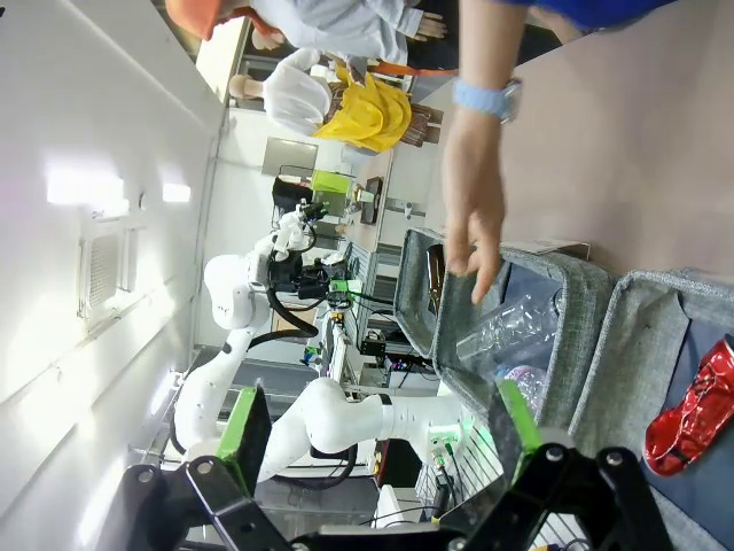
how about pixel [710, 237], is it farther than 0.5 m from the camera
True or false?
false
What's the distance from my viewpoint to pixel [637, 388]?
0.3 m
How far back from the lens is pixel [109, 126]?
2.5 m
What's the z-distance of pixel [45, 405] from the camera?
2.0 m
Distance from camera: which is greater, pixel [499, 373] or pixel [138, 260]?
pixel [138, 260]
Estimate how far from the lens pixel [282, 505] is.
3.1 m
